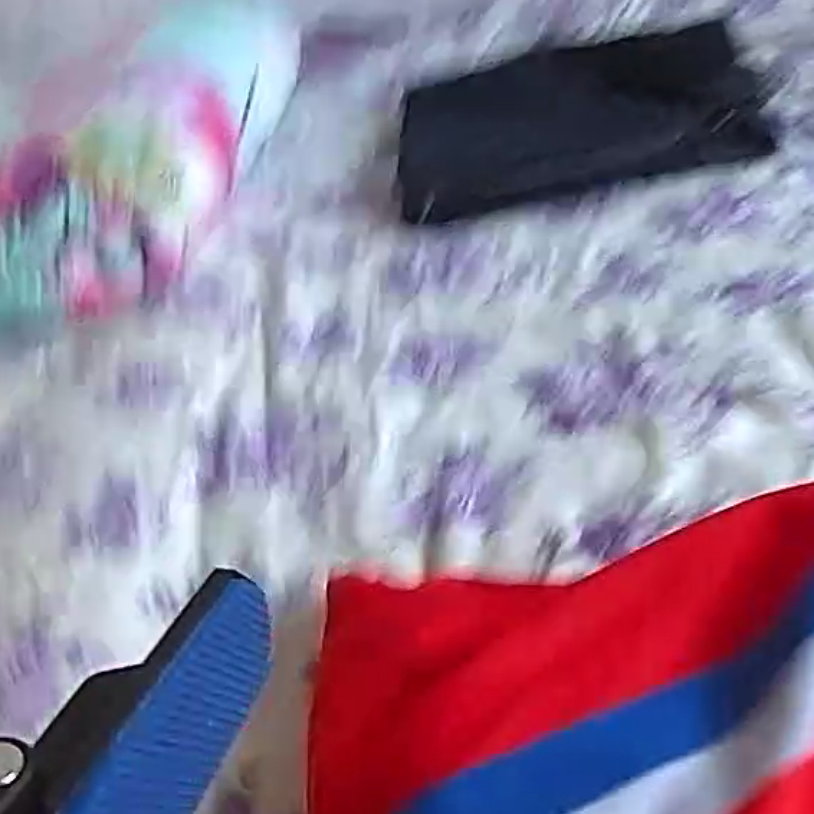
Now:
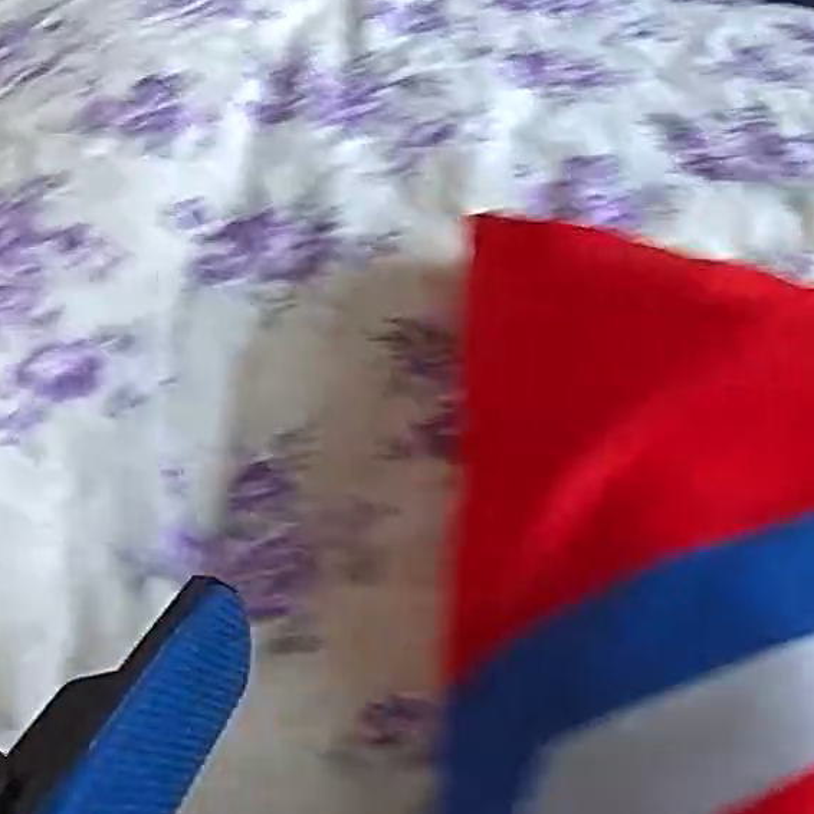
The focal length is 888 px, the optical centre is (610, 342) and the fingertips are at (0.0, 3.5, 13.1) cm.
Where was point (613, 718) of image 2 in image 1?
out of view
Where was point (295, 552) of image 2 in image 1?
out of view
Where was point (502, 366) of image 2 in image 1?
[340, 712]
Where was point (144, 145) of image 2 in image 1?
[116, 548]
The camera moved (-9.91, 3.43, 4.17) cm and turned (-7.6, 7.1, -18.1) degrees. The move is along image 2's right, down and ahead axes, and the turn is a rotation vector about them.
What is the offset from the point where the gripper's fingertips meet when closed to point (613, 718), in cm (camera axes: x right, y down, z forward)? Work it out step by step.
Same point in image 1: out of view, so can't triangulate
Depth ≈ 11.5 cm
Right of the camera ≈ 0.0 cm
Down from the camera ≈ 5.2 cm
From the fingertips = (right, down, depth) - fingertips = (0.0, 5.2, 11.5) - (0.0, 3.5, 13.1) = (0.0, 1.7, -1.6) cm
If I closed now, would that point be between the fingertips? maybe
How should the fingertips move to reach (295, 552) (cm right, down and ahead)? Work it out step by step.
Same point in image 1: out of view, so can't triangulate
Depth ≈ 16.1 cm
Right of the camera ≈ -6.1 cm
Down from the camera ≈ 4.1 cm
From the fingertips = (right, down, depth) - fingertips = (-6.1, 4.1, 16.1) - (0.0, 3.5, 13.1) = (-6.1, 0.6, 3.0) cm
If I closed now, would that point be between the fingertips? no
